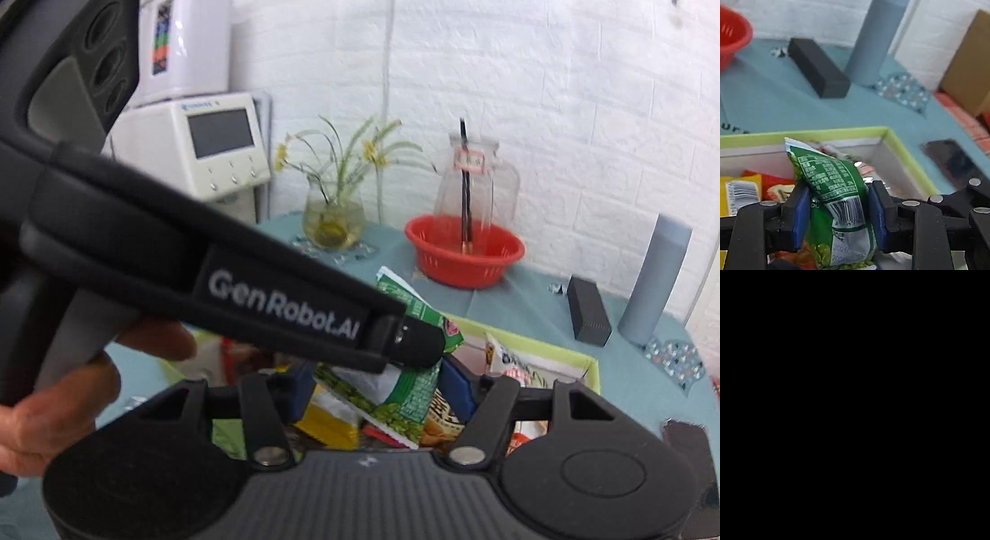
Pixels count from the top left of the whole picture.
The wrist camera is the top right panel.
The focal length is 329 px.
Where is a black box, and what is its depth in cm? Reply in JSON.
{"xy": [818, 66], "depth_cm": 51.8}
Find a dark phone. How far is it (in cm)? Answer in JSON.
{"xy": [952, 160], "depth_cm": 47.2}
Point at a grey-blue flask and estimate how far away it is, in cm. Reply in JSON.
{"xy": [877, 31], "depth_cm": 52.9}
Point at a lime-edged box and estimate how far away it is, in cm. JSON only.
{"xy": [730, 141], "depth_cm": 24.5}
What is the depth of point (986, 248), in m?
0.075
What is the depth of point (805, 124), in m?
0.438
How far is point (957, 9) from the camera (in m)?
0.761
